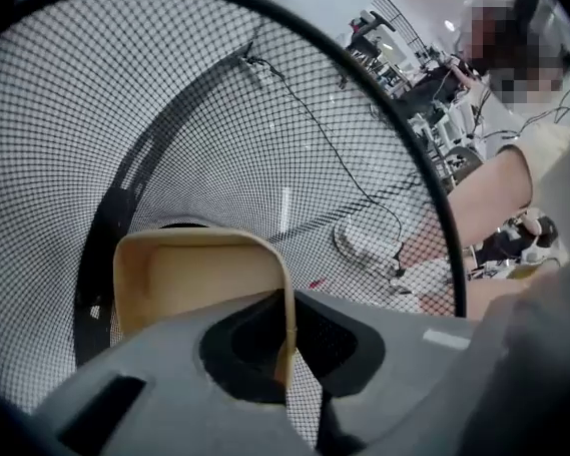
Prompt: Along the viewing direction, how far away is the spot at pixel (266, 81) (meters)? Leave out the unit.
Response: 0.407

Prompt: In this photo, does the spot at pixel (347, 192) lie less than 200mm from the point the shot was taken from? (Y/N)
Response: N.

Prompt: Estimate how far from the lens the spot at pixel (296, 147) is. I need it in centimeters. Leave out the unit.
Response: 44.4

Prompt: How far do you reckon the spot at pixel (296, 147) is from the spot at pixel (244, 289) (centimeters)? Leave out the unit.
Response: 45.0

